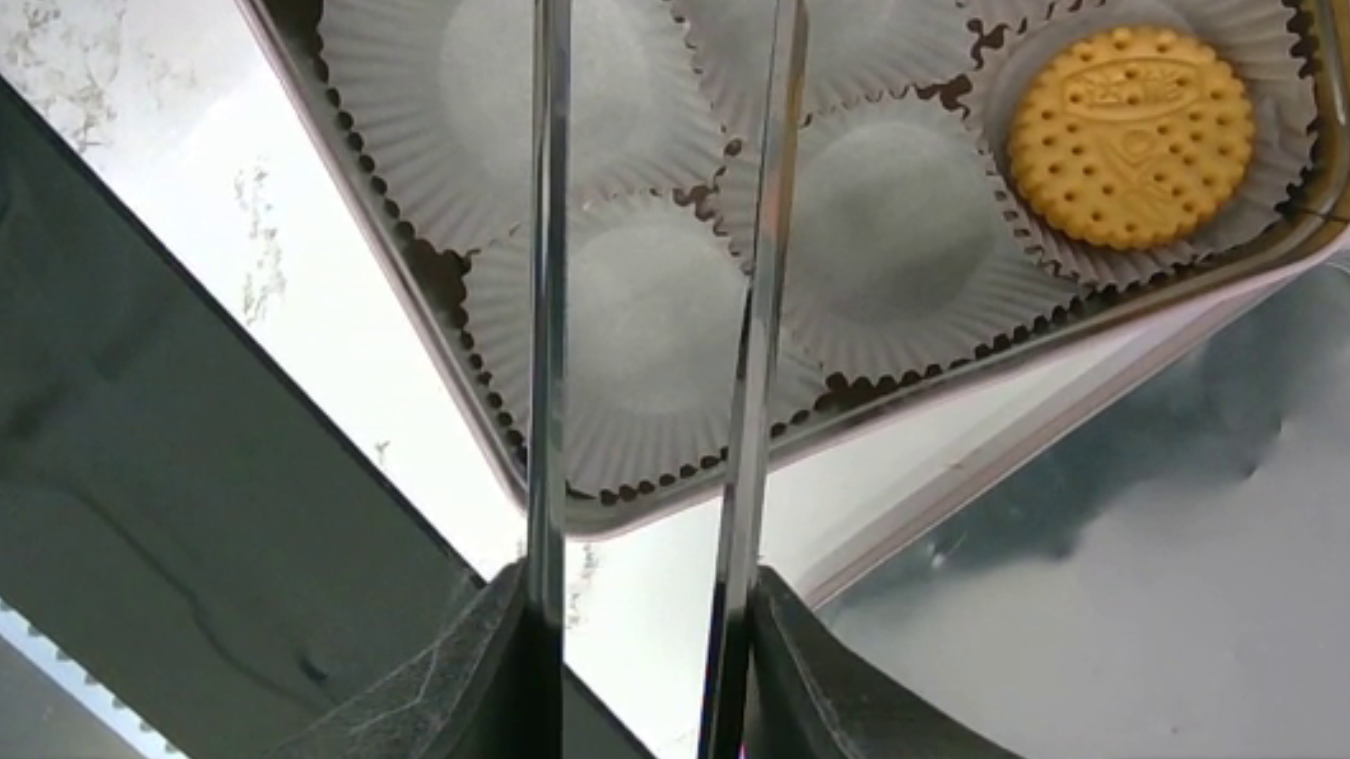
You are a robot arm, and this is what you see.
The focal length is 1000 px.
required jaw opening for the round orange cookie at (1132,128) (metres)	0.048
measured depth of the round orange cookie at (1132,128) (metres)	0.210
